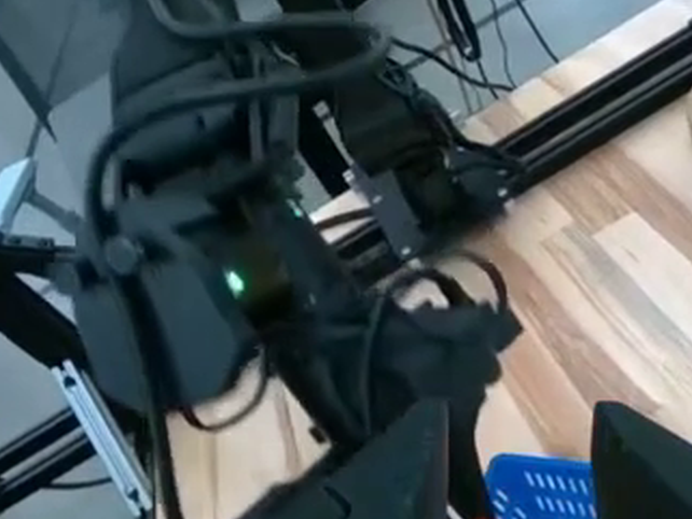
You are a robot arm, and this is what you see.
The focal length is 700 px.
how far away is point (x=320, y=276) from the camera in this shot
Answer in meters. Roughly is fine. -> Roughly 0.32m from the viewpoint.
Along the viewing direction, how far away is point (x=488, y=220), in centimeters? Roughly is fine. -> 68cm from the camera.
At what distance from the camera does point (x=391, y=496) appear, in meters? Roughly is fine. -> About 0.07m from the camera.
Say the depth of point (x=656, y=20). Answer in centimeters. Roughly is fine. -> Point (x=656, y=20) sits about 77cm away.
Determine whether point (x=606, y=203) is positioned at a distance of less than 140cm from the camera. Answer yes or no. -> yes
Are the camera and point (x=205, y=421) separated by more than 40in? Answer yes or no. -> no
